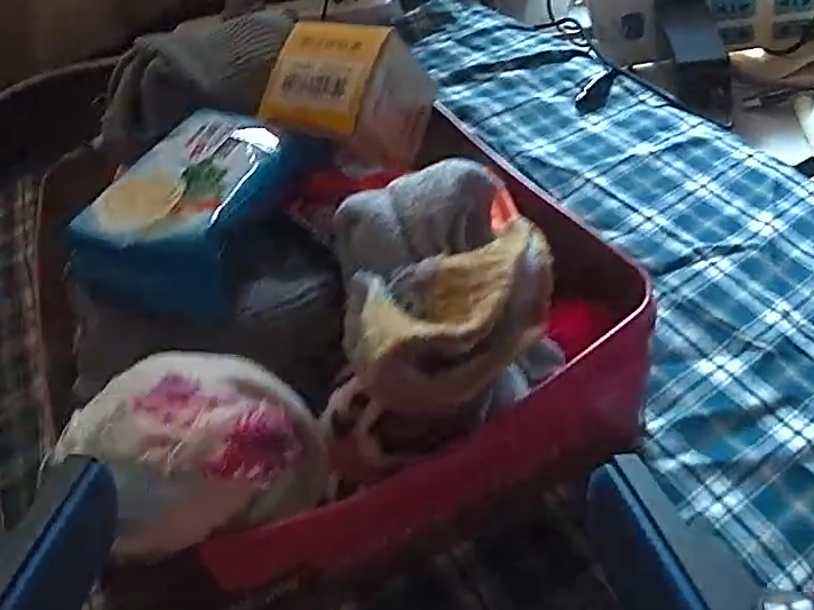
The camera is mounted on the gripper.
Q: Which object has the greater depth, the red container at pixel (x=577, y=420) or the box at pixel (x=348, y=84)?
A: the box
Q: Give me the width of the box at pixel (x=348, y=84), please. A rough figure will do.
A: 6 cm
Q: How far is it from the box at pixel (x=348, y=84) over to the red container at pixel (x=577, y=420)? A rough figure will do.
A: 14 cm
